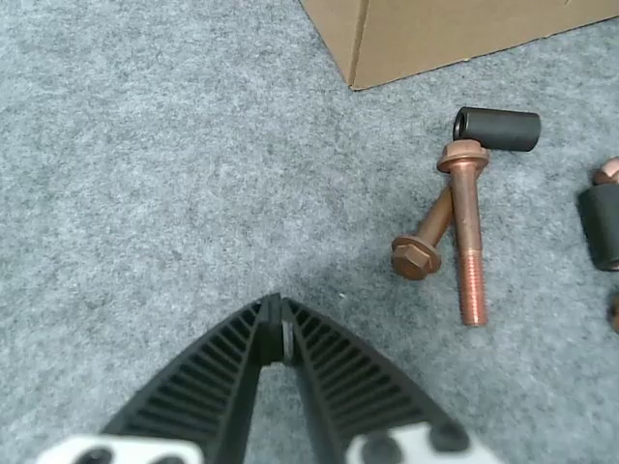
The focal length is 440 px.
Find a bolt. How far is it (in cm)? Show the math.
Location: (465, 157)
Opposite edges: (461, 318), (462, 140)
Size in the image = √((462 - 461)² + (318 - 140)²) = 178 px
True size ≈ 7.4 cm
Distance from the camera = focal length · true size / size in the image = 440 · 7.4 / 178 = 18.3 cm
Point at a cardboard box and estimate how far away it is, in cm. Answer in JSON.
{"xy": [381, 41], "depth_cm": 18.7}
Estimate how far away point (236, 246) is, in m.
0.184
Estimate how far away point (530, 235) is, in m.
0.193
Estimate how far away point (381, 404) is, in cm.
8.3
